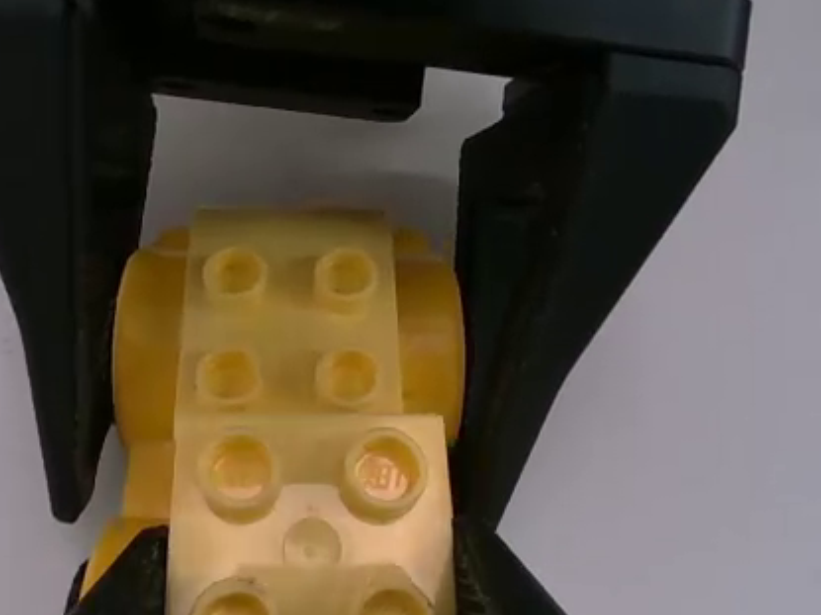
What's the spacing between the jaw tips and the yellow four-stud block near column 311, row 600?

roughly 1.1 centimeters

